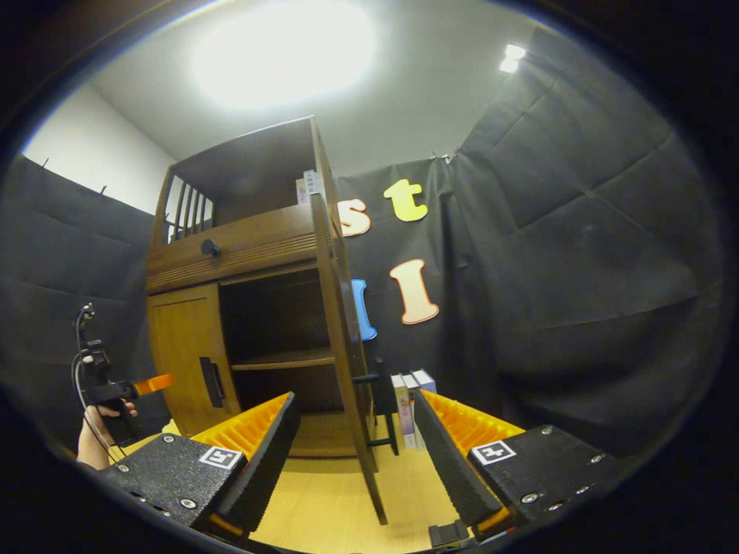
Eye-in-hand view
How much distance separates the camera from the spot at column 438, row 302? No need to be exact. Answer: about 36 inches
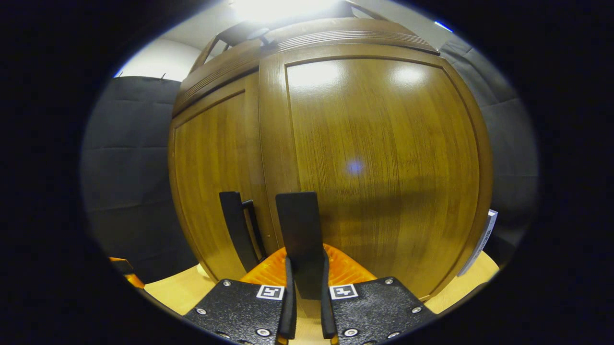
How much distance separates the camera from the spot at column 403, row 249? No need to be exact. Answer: about 5 inches
